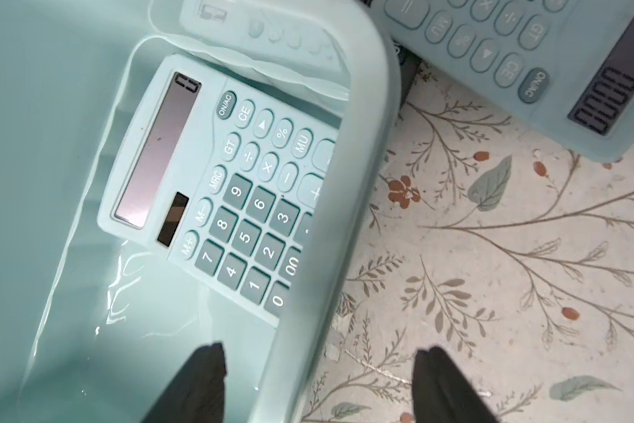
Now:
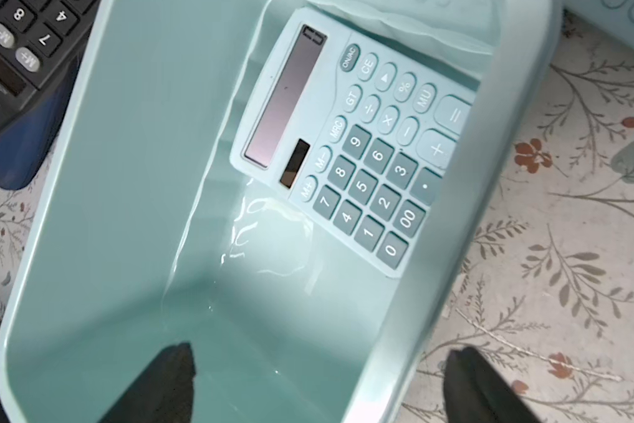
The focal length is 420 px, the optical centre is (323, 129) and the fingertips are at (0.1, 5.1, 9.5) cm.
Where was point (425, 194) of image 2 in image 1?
[307, 239]
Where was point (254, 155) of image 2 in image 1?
[126, 214]
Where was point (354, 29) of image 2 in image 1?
[229, 75]
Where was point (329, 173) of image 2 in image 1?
[210, 226]
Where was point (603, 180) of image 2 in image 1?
[463, 210]
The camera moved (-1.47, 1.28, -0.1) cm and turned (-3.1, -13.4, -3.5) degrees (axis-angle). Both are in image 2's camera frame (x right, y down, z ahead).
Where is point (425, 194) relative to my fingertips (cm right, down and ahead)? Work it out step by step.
Same point in image 1: (307, 239)
Lens distortion: small, but non-square pixels can throw off triangulation
Depth ≈ 25.4 cm
Right of the camera ≈ 6.2 cm
Down from the camera ≈ 3.7 cm
From the fingertips = (right, down, depth) − fingertips = (6.2, 3.7, 25.4) − (0.1, 5.1, 9.5) = (6.1, -1.4, 15.9) cm
Between the fingers? no
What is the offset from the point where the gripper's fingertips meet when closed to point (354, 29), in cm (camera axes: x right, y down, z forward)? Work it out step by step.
Same point in image 1: (229, 75)
Lens distortion: small
Corrected for the turn = (229, 75) rotated by (3.1, 13.4, 3.5) degrees = (332, 51)
Parallax in x = 332 − 354 = -22 px
Pixels from centre = 332 − 323 = 9 px
Depth = (focal length × move right − pixels from centre × move ahead) / parallax = (420 × (-1.47) − 9 × (-0.1)) / (-22) = (-617.4 − (-0.9)) / (-22) = -616.5 / (-22) = 28.0 cm
Right of the camera ≈ 2.1 cm
Down from the camera ≈ -6.2 cm
From the fingertips = (right, down, depth) − fingertips = (2.1, -6.2, 28.0) − (0.1, 5.1, 9.5) = (2.0, -11.3, 18.5) cm
Between the fingers? no
